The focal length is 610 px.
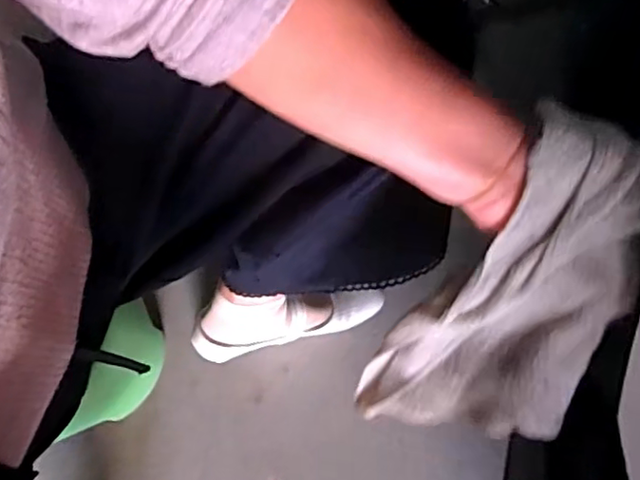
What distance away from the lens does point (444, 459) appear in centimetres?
71.0

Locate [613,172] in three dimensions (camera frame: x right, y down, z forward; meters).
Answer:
(0.162, -0.038, 0.364)

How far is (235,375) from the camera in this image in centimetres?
73.8

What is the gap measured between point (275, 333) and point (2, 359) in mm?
394

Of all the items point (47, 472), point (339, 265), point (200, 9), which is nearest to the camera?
point (200, 9)

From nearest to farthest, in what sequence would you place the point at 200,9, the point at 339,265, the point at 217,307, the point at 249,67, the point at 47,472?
the point at 200,9 → the point at 249,67 → the point at 339,265 → the point at 217,307 → the point at 47,472

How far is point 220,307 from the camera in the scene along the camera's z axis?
2.102 ft

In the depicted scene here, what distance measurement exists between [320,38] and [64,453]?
634 millimetres

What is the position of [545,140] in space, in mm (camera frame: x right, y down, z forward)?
(120, -54, 347)

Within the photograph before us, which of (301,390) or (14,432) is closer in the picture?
(14,432)

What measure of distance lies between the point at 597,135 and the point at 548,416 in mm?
217

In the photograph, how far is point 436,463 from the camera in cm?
70.9

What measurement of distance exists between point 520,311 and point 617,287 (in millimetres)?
59

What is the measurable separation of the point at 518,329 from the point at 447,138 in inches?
6.66

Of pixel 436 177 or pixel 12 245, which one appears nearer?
pixel 12 245

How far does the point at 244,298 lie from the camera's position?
0.609 metres

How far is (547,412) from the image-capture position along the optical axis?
470 millimetres

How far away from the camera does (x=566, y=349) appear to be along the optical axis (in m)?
0.439

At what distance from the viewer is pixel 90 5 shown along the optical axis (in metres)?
0.256

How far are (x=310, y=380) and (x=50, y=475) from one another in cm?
33.6

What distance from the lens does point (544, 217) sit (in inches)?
14.40

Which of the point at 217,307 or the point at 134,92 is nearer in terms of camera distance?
the point at 134,92

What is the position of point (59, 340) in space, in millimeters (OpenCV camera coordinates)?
(-151, 59, 341)
